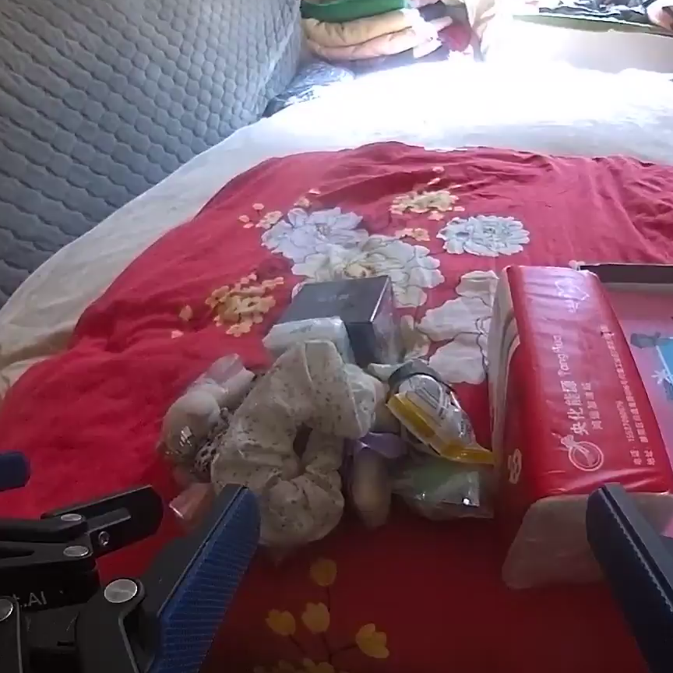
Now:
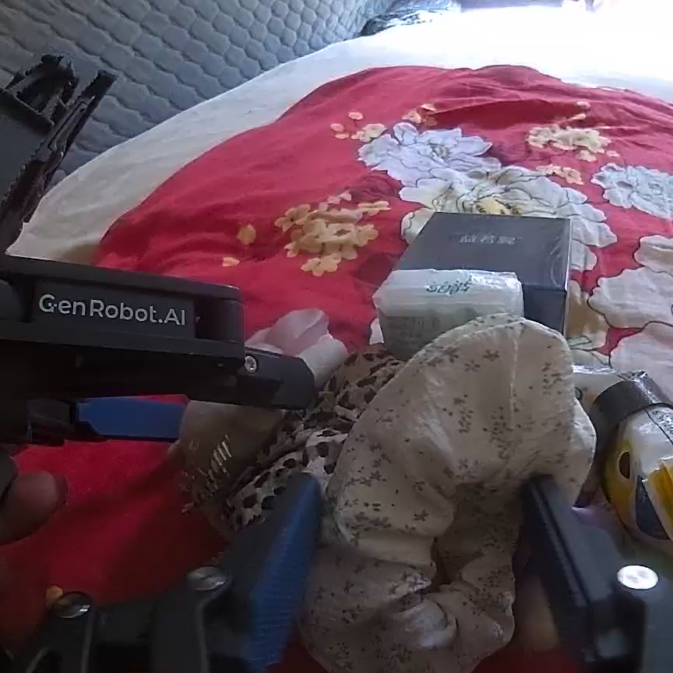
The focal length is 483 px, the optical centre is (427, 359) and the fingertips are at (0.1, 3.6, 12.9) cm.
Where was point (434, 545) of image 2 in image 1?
[296, 458]
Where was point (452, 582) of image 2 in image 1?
[303, 473]
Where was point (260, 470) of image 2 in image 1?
[209, 439]
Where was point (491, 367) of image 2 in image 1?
[296, 366]
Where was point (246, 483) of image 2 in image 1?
[202, 446]
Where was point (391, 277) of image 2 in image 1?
[273, 329]
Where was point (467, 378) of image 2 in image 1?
[287, 374]
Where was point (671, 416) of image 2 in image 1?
[423, 379]
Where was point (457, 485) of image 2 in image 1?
[293, 422]
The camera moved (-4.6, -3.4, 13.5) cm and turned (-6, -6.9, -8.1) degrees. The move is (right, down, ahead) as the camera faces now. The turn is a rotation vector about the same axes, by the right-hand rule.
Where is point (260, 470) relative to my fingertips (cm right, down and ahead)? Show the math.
In image 1: (209, 439)
Lens distortion: large, but it has little effect on this depth
Corrected for the turn = (209, 439) rotated by (6, 6.9, 8.1) degrees = (272, 360)
Shift in y = 360 − 470 = -110 px
Pixels from centre = 360 − 359 = 1 px
Depth = (focal length × move down − pixels from centre × move ahead) ÷ shift = (483 × (-3.4) − 1 × 13.5) ÷ (-110) = (-1642.2 − 13.5) ÷ (-110) = -1655.7 ÷ (-110) = 15.1 cm
Right of the camera ≈ -5.5 cm
Down from the camera ≈ 3.7 cm
Offset = (right, down, depth) − fingertips = (-5.5, 3.7, 15.1) − (0.1, 3.6, 12.9) = (-5.6, 0.1, 2.2) cm
If I closed now, would that point be between the fingertips? no
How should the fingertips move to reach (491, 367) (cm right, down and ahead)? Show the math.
In image 1: (296, 366)
Lens distortion: small
Corrected for the turn = (296, 366) rotated by (6, 6.9, 8.1) degrees = (360, 302)
Shift in x = 360 − 491 = -131 px
Pixels from centre = 360 − 427 = -67 px
Depth = (focal length × move right − pixels from centre × move ahead) ÷ shift = (483 × (-4.6) − (-67) × 13.5) ÷ (-131) = (-2221.8 − (-904.5)) ÷ (-131) = -1317.3 ÷ (-131) = 10.1 cm
Right of the camera = (x − centre x) × depth ÷ focal length = (491 − 427) × 10.1 ÷ 483 = 1.3 cm
Down from the camera = (y − centre y) × depth ÷ focal length = (367 − 359) × 10.1 ÷ 483 = 0.2 cm
Offset = (right, down, depth) − fingertips = (1.3, 0.2, 10.1) − (0.1, 3.6, 12.9) = (1.2, -3.4, -2.8) cm
If I closed now, would that point be between the fingertips? no
